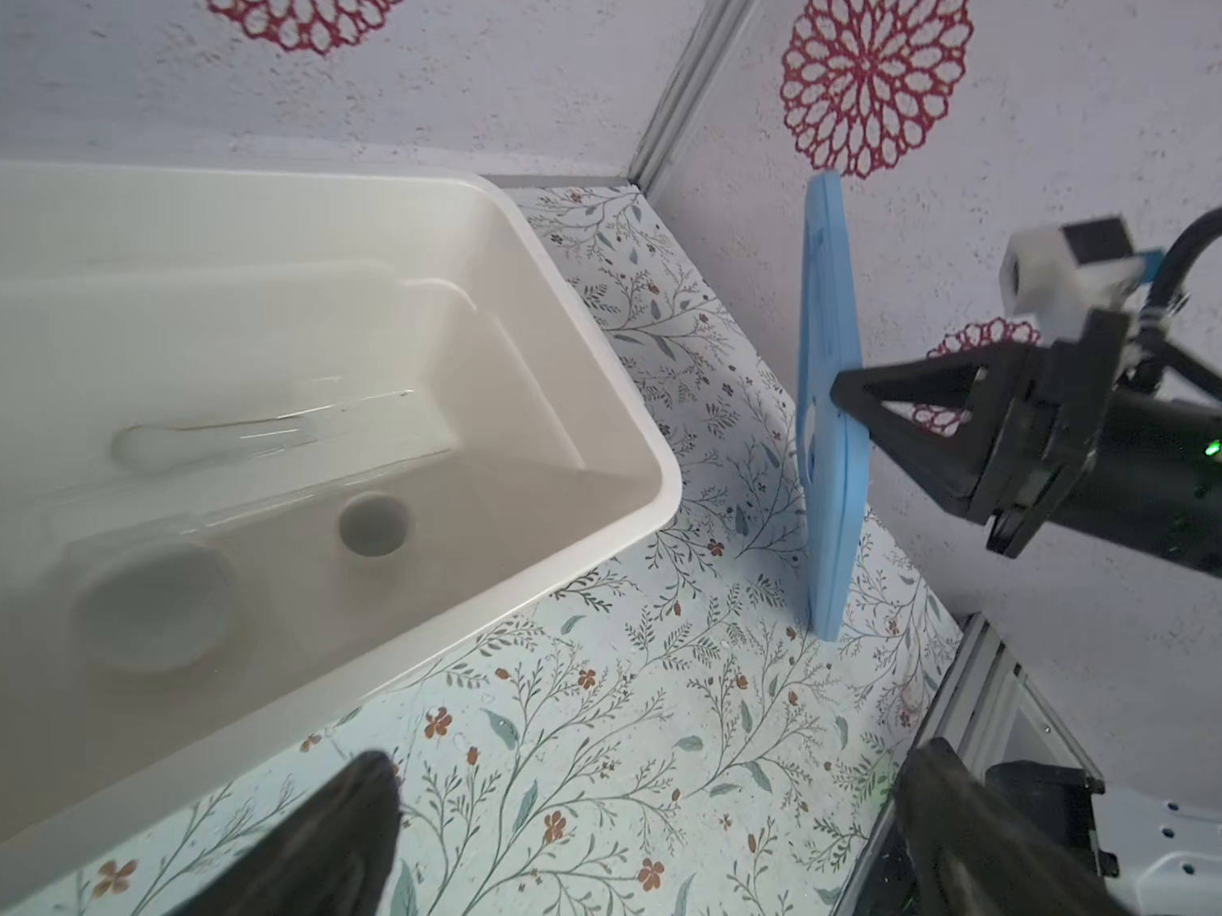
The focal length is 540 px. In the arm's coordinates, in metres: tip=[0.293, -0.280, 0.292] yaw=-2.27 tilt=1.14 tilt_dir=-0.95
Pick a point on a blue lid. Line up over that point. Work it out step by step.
Blue lid: at (829, 438)
Where the gripper would land: (403, 852)
Gap right in the picture ≈ 0.135 m
Gap up in the picture ≈ 0.161 m
Picture right, in the arm's axes = (cos(yaw), sin(yaw)) = (cos(-2.27), sin(-2.27)) = (-0.644, -0.765)
Picture up, in the arm's axes = (-sin(yaw), cos(yaw)) = (0.765, -0.644)
Move = gap right · picture right + gap up · picture up = 0.135 · (-0.644, -0.765) + 0.161 · (0.765, -0.644) = (0.036, -0.207) m
New position = tip + move = (0.293, -0.280) + (0.036, -0.207) = (0.329, -0.487) m
Length of the move = √(0.036² + (-0.207)²) = 0.210 m
Already lined up (within 0.02 m)? 0.210 ≥ 0.02, so no
